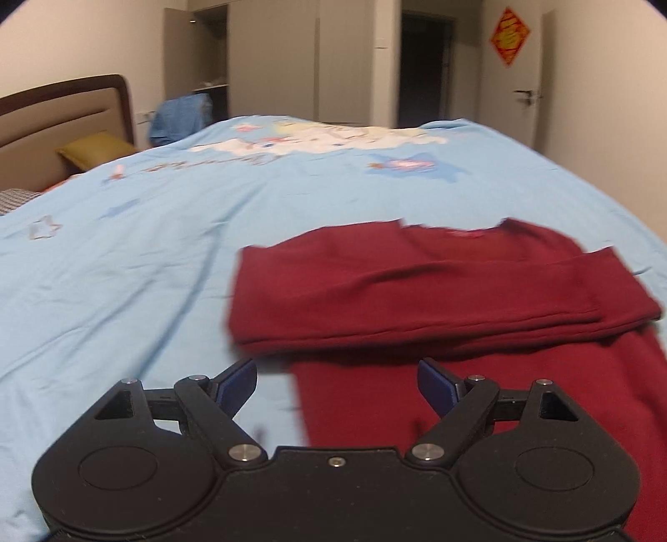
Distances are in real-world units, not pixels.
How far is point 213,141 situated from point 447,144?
2.981 ft

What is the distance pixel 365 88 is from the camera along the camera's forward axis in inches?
92.25

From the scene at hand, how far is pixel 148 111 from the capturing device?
1.95m

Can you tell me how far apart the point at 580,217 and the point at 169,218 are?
0.75m

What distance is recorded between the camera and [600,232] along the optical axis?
429mm

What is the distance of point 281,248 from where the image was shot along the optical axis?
13.13 inches

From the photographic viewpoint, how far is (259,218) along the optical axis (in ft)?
1.40

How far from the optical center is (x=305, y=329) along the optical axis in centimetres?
21.1

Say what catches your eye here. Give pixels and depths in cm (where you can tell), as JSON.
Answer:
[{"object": "dark doorway", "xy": [423, 71], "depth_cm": 336.5}, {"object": "yellow pillow", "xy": [98, 150], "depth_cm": 114.1}, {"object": "brown headboard", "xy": [63, 125]}, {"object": "white door", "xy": [511, 79], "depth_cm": 173.0}, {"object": "open wardrobe", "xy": [250, 63], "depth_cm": 220.6}]

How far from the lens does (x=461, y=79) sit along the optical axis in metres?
3.04

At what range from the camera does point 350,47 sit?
6.945 ft

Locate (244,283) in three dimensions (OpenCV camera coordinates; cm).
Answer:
(-7.9, -0.3, 25.5)

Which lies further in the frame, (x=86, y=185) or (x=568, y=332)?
(x=86, y=185)

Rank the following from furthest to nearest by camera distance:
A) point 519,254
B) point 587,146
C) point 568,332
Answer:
point 587,146 → point 519,254 → point 568,332

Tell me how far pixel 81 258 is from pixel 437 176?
2.222 ft

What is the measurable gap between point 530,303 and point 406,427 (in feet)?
0.60

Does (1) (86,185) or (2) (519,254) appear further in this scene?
(1) (86,185)

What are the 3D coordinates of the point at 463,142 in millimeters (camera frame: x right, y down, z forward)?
(475, -548, 1021)
